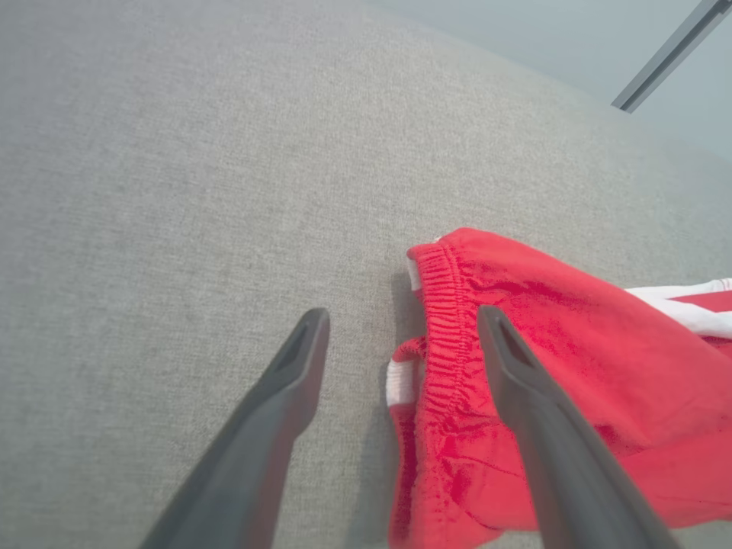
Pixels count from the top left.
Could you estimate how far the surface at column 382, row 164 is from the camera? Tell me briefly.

It's roughly 231 mm from the lens.

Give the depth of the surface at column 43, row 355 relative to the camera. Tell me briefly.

The surface at column 43, row 355 sits about 143 mm away.

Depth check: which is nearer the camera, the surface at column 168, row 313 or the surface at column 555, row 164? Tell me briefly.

the surface at column 168, row 313

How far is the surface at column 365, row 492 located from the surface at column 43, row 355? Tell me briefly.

approx 131 mm

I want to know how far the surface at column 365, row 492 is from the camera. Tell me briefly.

Around 152 mm.

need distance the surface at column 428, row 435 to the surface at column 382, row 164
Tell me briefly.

The distance is about 159 mm.

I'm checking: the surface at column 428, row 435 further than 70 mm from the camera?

Yep.

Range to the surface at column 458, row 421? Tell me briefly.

144 mm, roughly.

